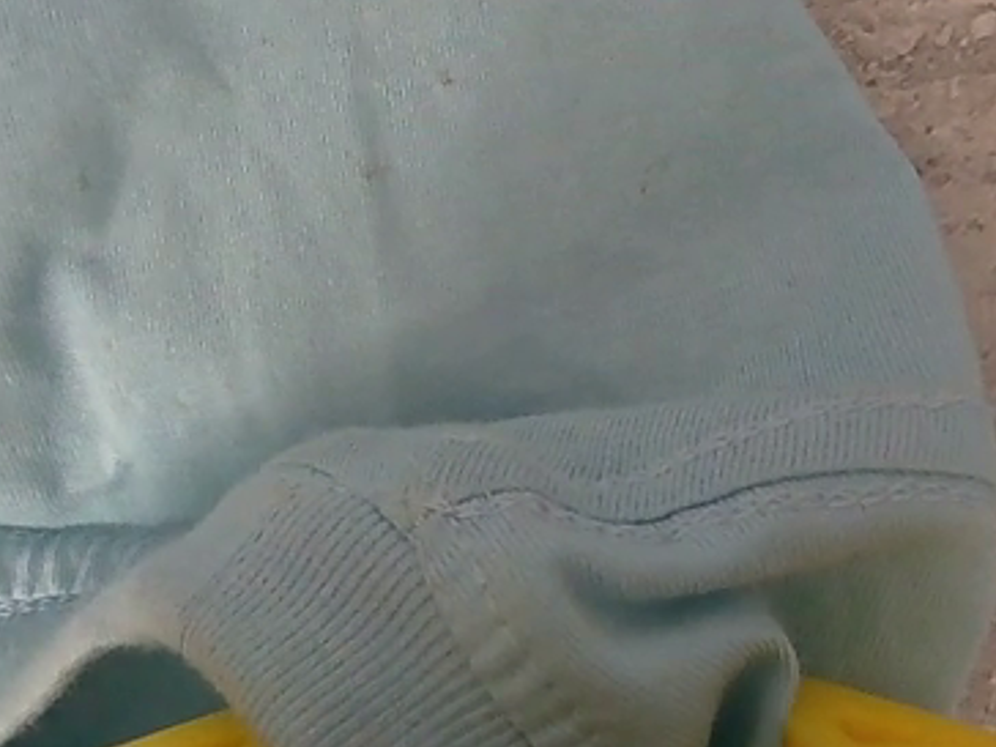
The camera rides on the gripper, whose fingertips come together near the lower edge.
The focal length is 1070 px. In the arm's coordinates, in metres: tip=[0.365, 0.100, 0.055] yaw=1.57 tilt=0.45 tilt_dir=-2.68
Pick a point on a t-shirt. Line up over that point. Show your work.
T-shirt: pixel (201, 86)
Where the gripper would land: (541, 736)
Error right in the picture: about -0.047 m
Error up in the picture: about 0.064 m
Picture right, in the arm's axes = (cos(yaw), sin(yaw)) = (cos(1.57), sin(1.57)) = (0.001, 1.000)
Picture up, in the arm's axes = (-sin(yaw), cos(yaw)) = (-1.000, 0.001)
Move = error right * picture right + error up * picture up = -0.047 * (0.001, 1.000) + 0.064 * (-1.000, 0.001) = (-0.064, -0.047) m
New position = tip + move = (0.365, 0.100) + (-0.064, -0.047) = (0.301, 0.053) m
Length of the move = sqrt((-0.064)^2 + (-0.047)^2) = 0.079 m
Lined up to begin with (within 0.02 m)? 0.079 >= 0.02, so no
